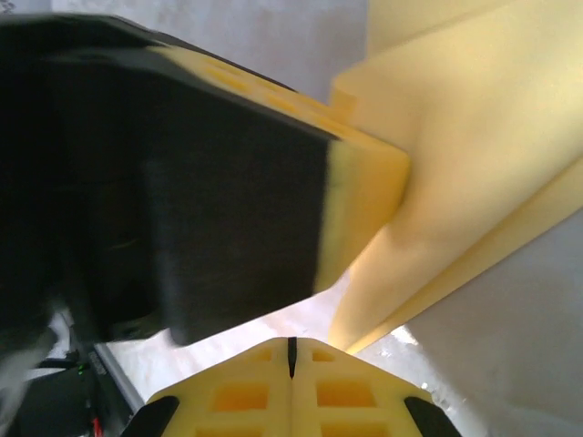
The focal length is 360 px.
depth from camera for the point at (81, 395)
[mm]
~321 mm.

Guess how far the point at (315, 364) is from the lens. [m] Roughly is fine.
~0.08 m.

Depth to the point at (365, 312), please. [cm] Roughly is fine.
~11 cm.

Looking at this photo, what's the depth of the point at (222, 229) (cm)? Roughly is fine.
~7 cm.

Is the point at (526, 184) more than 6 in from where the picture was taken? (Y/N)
N.

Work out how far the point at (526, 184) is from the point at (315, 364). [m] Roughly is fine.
~0.06 m.

